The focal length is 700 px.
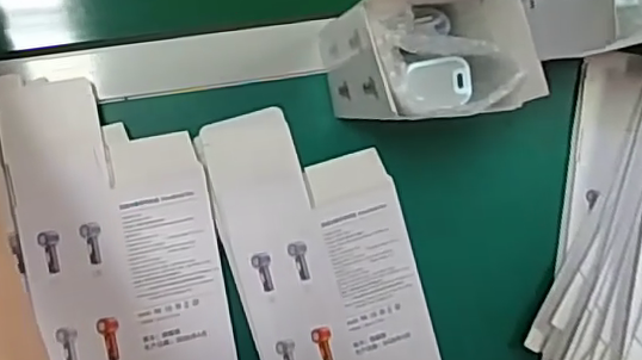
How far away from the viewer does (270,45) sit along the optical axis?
0.553m

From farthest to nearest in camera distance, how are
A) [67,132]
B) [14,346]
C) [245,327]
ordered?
1. [245,327]
2. [67,132]
3. [14,346]

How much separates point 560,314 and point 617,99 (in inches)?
7.21

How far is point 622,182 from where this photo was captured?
0.595 m

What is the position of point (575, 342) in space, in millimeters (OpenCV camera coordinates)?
(198, 127, 583)

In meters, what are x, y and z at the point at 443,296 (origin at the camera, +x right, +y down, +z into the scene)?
(0.097, 0.093, 0.591)

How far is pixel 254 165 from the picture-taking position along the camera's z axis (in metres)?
0.544

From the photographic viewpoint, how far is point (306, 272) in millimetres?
557

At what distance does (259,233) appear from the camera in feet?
1.796

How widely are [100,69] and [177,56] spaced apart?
6.0 centimetres

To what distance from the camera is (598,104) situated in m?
0.602

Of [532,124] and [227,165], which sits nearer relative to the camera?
[227,165]

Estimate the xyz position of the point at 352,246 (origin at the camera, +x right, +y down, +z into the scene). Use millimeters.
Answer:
(23, 51, 563)

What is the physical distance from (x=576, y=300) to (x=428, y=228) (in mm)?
129

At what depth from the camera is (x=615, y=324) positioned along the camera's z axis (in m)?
0.577

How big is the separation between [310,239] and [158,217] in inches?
4.74

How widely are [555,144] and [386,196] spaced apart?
153 mm

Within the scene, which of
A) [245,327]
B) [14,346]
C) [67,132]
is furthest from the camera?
[245,327]

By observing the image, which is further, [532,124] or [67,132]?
[532,124]

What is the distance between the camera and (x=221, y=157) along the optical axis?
21.16 inches

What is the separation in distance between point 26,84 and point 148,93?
0.292 feet

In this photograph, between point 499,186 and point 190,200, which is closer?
point 190,200

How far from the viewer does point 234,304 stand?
0.550 meters
